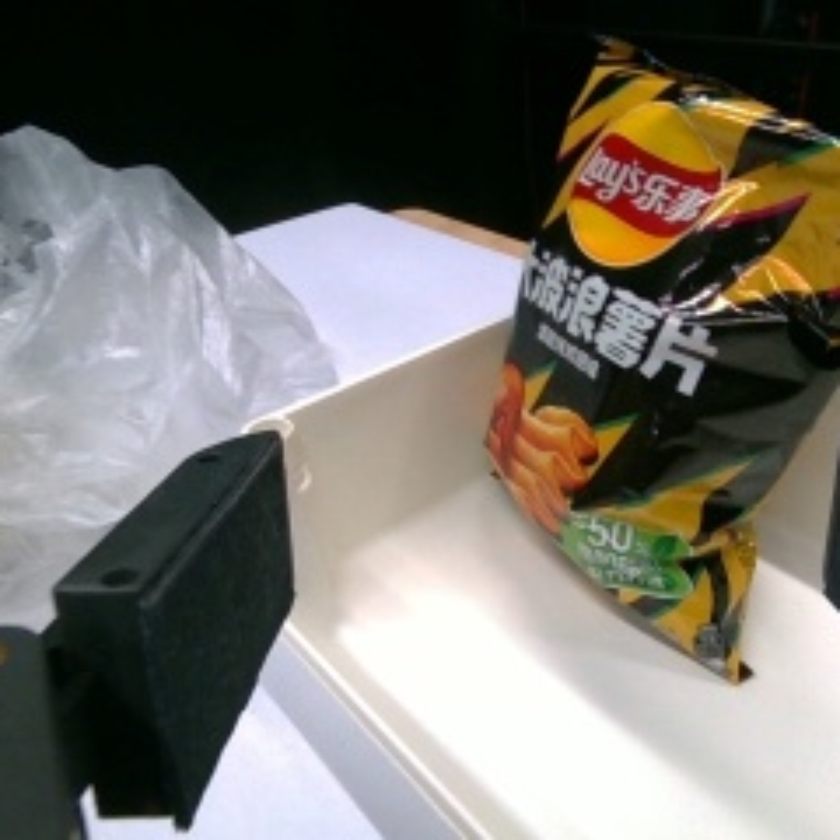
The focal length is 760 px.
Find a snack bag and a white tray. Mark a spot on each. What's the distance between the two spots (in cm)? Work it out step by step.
Snack bag: at (691, 323), depth ≈ 24.0 cm
White tray: at (540, 726), depth ≈ 26.5 cm
Offset in the image plane ≈ 14.5 cm
Depth offset = 26.5 - 24.0 = 2.5 cm
Straight-line distance = √(offset in the image plane² + depth offset²) = √(14.5² + 2.5²) = 14.7 cm
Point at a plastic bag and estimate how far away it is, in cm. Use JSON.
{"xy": [103, 337], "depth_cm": 31.8}
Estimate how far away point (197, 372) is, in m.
0.323
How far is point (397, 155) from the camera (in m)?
1.596
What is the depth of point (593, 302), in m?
0.267
